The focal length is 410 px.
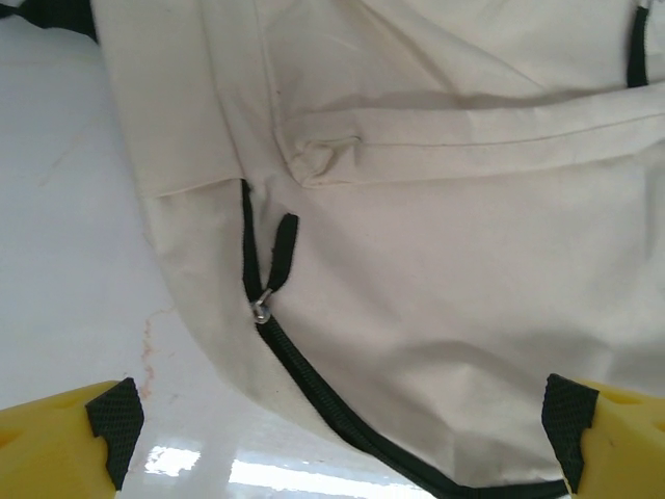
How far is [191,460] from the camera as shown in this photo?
22.7cm

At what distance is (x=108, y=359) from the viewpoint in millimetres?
224

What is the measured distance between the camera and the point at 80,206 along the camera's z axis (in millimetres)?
225

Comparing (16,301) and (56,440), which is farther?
(16,301)

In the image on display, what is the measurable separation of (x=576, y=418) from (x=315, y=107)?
17.5 centimetres

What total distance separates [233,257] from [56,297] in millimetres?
106

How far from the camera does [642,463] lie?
0.212 feet

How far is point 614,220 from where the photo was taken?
0.244 m

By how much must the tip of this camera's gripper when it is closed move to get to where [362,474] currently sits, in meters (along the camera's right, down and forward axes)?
(0.016, 0.099, 0.147)

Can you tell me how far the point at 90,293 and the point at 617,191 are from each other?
1.027 ft

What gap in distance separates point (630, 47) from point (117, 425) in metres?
0.319

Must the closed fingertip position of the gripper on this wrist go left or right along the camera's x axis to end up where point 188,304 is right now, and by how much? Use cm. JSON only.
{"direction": "left", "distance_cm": 7.4}

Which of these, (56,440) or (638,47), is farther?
(638,47)

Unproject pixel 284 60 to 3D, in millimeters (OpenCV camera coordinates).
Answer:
(-25, -96, 208)

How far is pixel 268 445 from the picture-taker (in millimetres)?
233

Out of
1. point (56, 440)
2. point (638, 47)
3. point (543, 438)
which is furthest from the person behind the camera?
point (638, 47)

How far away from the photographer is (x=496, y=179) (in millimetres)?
234

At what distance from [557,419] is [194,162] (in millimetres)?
191

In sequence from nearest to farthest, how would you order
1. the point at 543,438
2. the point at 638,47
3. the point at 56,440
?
the point at 56,440, the point at 543,438, the point at 638,47

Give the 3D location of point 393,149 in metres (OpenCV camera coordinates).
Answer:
(0.031, -0.051, 0.209)

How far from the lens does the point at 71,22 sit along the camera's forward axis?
22.0cm

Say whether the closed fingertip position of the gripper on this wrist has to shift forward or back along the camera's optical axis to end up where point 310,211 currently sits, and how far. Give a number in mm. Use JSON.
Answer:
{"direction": "forward", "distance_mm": 119}

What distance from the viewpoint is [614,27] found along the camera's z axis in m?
0.243

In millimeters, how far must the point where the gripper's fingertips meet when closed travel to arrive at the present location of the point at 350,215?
133

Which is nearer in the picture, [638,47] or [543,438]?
[543,438]

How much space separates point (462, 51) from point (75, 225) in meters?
0.234

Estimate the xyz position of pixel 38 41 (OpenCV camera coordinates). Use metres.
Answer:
(-0.163, -0.115, 0.225)
